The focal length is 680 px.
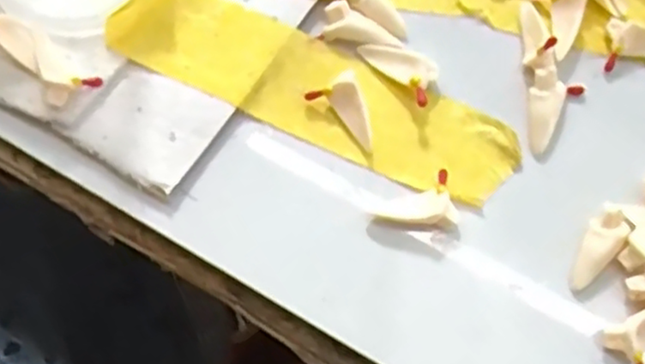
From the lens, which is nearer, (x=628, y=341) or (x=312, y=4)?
(x=628, y=341)

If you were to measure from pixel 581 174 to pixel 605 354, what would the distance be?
3.3 centimetres

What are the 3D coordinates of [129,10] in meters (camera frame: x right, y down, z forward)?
(-0.038, -0.033, 0.133)

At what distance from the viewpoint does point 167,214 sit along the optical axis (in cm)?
12.9

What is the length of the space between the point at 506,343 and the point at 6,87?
0.106 meters

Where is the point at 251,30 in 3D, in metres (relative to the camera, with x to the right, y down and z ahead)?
(-0.014, -0.031, 0.138)

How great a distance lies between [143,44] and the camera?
5.31 inches

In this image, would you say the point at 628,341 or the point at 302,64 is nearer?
the point at 628,341

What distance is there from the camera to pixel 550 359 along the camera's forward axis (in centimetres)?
12.0

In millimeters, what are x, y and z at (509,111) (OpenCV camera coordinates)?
(37, -14, 134)

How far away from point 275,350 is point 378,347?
0.217 metres

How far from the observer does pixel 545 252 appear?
12.6 cm

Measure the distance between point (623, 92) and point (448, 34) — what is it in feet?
0.120

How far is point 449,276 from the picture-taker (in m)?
0.125

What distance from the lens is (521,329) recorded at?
0.122m

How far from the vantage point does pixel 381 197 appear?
0.423ft

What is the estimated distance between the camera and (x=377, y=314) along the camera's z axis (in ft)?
0.402

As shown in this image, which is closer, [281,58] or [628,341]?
[628,341]

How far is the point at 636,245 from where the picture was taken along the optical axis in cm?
12.1

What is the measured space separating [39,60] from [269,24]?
0.045 metres
